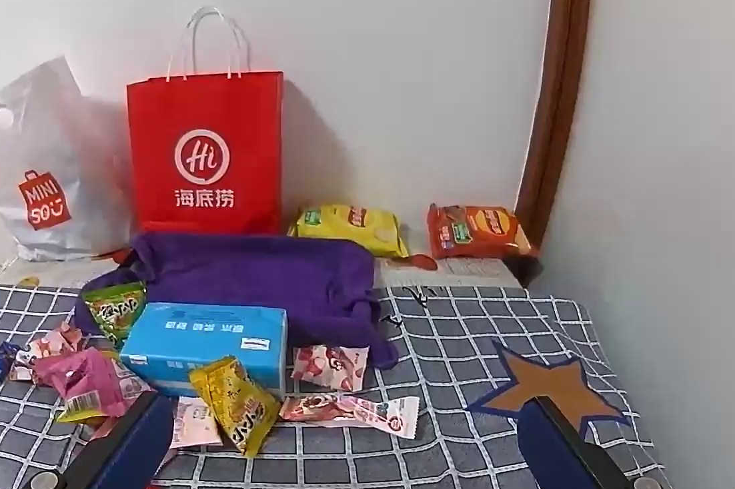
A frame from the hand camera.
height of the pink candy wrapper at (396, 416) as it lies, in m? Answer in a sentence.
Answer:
It's 0.027 meters tall.
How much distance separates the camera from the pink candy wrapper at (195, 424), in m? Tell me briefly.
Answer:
About 0.323 meters from the camera.
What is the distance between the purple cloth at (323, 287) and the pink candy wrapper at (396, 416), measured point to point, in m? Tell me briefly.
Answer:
Around 0.245 meters, point to point.
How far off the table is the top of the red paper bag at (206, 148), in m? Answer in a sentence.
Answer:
It reaches 0.261 meters.
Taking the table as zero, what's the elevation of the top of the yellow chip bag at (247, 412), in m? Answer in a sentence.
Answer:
It reaches 0.069 meters.
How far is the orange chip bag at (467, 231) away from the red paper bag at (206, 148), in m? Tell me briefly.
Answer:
About 0.447 meters apart.
